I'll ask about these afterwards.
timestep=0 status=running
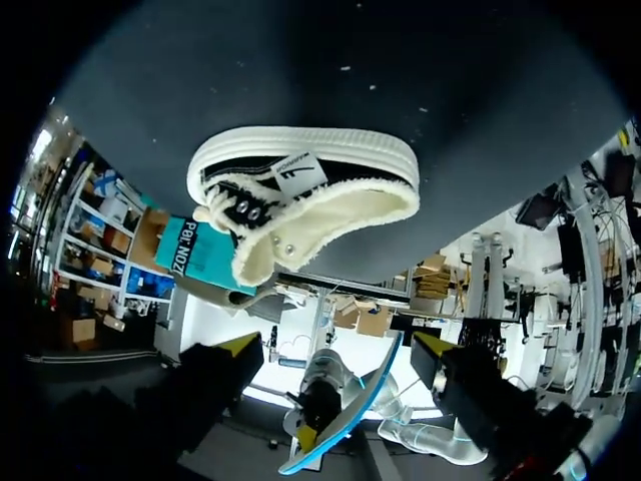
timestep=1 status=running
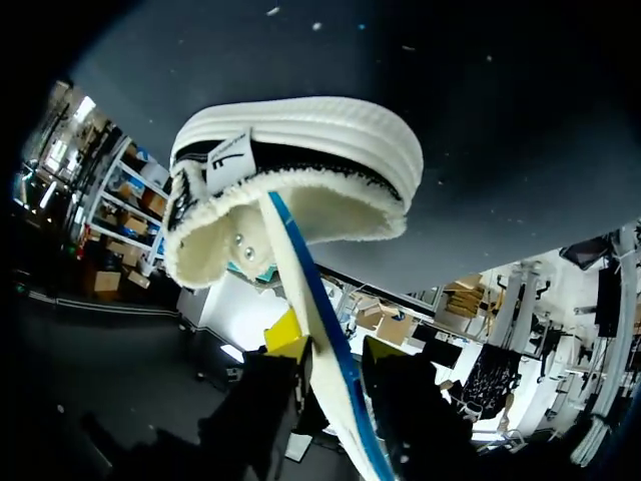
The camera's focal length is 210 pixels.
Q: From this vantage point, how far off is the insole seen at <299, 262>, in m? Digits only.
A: 0.094
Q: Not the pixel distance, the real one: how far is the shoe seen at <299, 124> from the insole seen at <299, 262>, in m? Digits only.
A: 0.068
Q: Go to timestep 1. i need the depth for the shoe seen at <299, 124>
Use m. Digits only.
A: 0.088
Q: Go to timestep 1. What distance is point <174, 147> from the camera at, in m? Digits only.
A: 0.140
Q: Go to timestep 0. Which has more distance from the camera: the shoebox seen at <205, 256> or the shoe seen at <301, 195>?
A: shoebox
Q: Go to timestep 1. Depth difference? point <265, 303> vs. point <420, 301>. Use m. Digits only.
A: 2.201
